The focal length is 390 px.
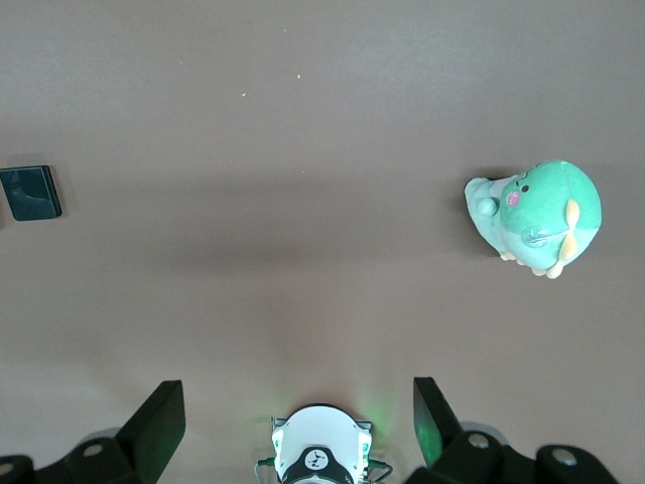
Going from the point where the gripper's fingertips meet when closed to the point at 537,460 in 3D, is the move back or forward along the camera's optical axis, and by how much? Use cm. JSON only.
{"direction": "back", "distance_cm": 6.5}

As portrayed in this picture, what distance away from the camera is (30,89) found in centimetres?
56.9

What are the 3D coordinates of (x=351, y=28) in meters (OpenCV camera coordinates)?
(0.035, -0.289, 0.522)

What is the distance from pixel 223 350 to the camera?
0.699 meters

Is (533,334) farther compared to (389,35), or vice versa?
(533,334)

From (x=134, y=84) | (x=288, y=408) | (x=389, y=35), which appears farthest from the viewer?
(x=288, y=408)

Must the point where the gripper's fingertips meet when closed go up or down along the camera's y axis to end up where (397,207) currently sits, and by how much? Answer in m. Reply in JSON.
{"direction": "up", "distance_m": 0.115}

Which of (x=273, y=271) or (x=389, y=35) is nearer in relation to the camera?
(x=389, y=35)

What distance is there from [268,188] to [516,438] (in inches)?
25.44

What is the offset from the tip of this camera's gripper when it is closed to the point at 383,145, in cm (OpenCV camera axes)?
(9.6, -20.2, 40.5)

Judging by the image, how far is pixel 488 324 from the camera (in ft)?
2.139

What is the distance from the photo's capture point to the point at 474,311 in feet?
2.117

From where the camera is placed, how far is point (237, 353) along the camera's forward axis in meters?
0.699

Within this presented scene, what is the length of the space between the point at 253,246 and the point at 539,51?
19.42 inches

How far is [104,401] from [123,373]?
86 mm

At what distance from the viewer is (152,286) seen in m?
0.665

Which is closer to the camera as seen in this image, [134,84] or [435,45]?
[435,45]

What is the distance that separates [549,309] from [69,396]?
2.947 ft

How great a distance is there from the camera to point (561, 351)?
660mm

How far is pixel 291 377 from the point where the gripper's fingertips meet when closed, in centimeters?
57.8

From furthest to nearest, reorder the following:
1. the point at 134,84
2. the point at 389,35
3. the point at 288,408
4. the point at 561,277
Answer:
the point at 288,408 > the point at 561,277 > the point at 134,84 > the point at 389,35

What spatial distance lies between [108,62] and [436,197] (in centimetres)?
51.5

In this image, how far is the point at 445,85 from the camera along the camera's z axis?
53.7 centimetres

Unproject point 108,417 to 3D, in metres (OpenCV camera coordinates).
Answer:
(-0.429, 0.346, 0.766)

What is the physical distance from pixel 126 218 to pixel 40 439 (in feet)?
1.774

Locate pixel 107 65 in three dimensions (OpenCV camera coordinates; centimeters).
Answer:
(-31.1, -25.5, 55.3)

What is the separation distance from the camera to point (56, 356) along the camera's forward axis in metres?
0.725
